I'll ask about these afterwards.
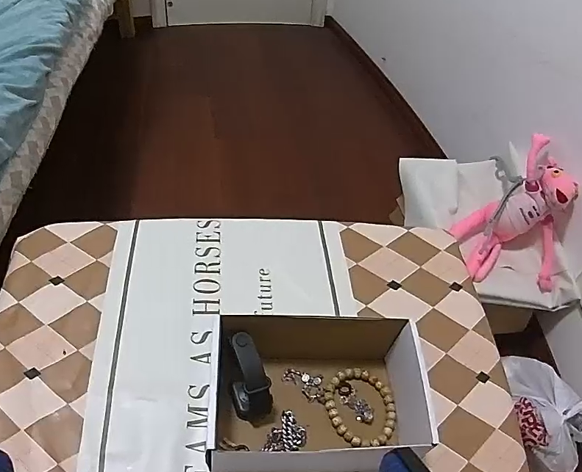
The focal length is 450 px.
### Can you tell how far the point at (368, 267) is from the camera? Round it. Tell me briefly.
Looks like 54 centimeters.

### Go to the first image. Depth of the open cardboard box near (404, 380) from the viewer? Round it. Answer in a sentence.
It's roughly 39 centimeters from the lens.

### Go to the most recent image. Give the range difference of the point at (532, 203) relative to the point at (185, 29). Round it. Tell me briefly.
-133 centimeters, approximately.

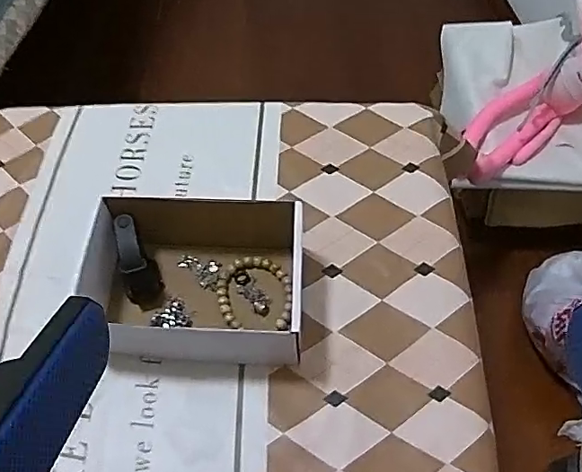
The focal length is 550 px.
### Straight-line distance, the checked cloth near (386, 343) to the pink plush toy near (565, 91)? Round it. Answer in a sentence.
It's about 68 centimeters.

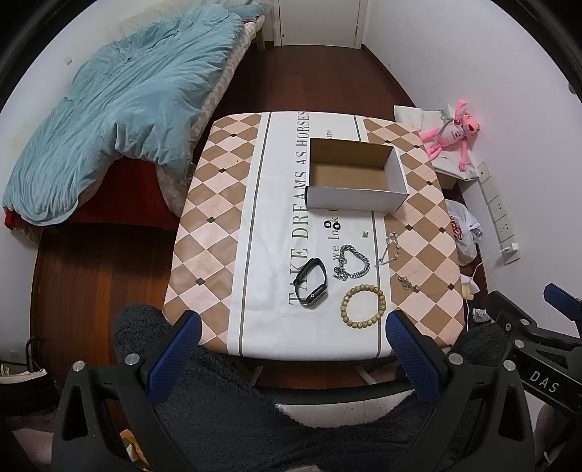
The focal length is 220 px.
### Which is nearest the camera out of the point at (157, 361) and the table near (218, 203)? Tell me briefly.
The point at (157, 361), I think.

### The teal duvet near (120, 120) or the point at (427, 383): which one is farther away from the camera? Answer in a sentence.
The teal duvet near (120, 120), it's more distant.

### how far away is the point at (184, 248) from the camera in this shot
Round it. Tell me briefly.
About 39 centimeters from the camera.

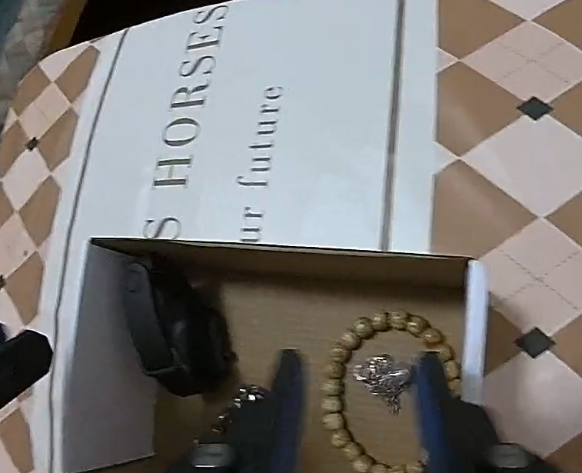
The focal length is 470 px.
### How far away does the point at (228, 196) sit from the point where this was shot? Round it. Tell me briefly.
Maybe 28 centimeters.

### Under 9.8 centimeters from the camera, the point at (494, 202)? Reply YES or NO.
NO

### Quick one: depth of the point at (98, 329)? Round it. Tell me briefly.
22 centimeters from the camera.

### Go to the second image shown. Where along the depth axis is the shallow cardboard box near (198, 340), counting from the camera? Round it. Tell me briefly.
42 centimeters from the camera.

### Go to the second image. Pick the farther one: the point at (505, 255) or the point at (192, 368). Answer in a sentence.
The point at (505, 255) is deeper.

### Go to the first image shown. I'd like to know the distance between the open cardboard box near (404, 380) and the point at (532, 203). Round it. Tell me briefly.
Roughly 71 centimeters in a straight line.

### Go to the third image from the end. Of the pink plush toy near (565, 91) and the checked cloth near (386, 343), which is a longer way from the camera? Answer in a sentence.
The pink plush toy is further.

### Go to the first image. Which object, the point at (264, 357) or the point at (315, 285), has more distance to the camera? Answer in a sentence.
My answer is the point at (315, 285).

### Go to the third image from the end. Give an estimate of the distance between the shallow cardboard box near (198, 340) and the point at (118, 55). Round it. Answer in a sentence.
My estimate is 118 centimeters.

